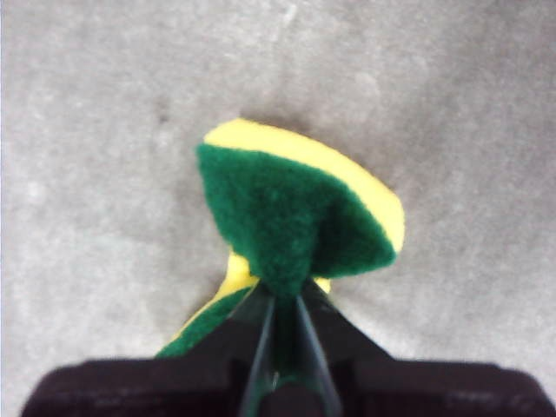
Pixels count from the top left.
Operator: How far away from the viewer does the sponge @ (295, 217) sit?
Robot: 4.6 inches
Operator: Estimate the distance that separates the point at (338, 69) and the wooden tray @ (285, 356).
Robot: There isn't a wooden tray in this view.
